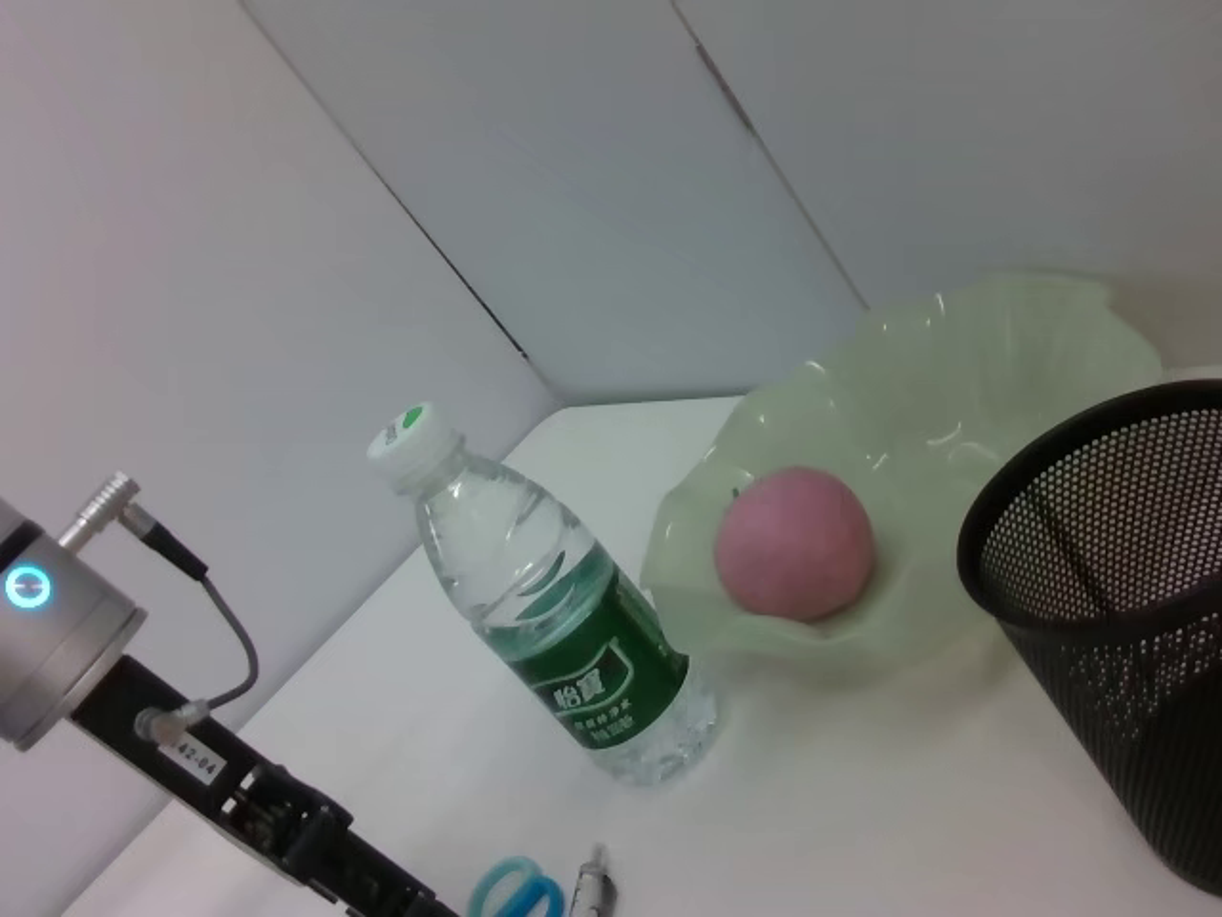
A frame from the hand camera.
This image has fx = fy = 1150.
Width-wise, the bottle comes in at 0.06 m.
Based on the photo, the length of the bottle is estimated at 0.18 m.
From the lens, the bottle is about 0.43 m away.
